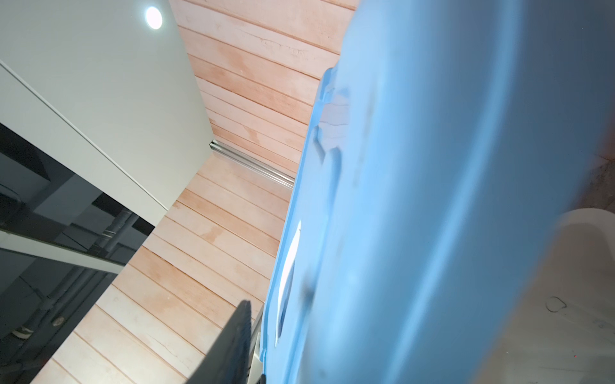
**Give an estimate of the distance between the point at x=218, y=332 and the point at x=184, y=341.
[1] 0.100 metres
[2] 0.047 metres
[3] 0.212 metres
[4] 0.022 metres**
1

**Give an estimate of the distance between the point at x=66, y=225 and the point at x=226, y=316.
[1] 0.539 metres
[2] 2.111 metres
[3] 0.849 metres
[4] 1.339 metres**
2

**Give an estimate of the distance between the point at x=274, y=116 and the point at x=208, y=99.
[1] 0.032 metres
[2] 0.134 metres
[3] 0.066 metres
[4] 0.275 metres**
4

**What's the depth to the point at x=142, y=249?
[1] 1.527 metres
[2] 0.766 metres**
2

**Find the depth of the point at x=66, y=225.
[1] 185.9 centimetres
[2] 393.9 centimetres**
1

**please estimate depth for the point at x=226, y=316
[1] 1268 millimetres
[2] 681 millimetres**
2

